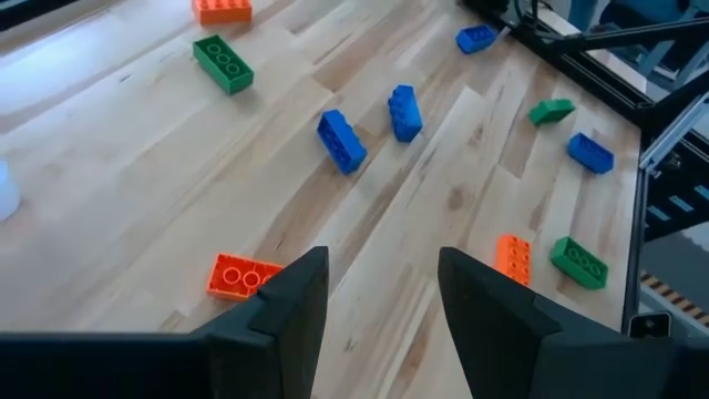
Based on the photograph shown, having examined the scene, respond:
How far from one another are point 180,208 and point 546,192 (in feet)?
1.499

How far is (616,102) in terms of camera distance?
65.1 cm

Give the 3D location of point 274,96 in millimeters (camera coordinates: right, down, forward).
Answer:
(-96, -123, 416)

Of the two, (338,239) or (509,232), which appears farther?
(509,232)

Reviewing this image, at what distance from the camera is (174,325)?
28.3 cm

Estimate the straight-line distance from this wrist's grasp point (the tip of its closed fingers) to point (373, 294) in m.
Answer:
0.250

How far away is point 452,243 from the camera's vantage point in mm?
406

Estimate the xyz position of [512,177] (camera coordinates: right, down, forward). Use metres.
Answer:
(0.211, -0.034, 0.485)

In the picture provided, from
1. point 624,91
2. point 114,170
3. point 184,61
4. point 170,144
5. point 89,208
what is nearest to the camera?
point 89,208

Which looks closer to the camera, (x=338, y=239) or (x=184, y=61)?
(x=338, y=239)

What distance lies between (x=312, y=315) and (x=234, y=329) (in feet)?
0.079

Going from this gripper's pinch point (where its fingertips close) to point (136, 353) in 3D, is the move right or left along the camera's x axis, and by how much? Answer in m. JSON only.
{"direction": "left", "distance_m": 0.031}

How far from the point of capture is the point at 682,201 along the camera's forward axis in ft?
2.267

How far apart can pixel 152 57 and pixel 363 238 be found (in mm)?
301

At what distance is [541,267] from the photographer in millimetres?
432

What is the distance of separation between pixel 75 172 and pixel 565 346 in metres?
0.378

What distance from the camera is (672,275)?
1.824 m

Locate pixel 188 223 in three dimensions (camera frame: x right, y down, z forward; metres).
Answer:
(-0.151, 0.018, 0.322)

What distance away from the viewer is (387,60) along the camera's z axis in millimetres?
510

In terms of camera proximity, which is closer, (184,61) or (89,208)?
(89,208)

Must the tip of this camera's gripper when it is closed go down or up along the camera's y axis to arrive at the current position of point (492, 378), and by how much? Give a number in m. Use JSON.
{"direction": "down", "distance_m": 0.018}

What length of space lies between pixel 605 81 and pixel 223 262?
2.439ft

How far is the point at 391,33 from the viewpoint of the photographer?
54.0 centimetres

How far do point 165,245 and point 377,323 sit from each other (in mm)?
201

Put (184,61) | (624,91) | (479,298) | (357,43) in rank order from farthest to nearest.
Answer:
(624,91)
(357,43)
(184,61)
(479,298)

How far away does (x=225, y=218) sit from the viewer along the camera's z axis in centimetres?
33.4

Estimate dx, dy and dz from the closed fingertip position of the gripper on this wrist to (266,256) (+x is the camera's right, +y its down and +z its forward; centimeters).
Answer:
(-9.4, 3.0, 22.1)
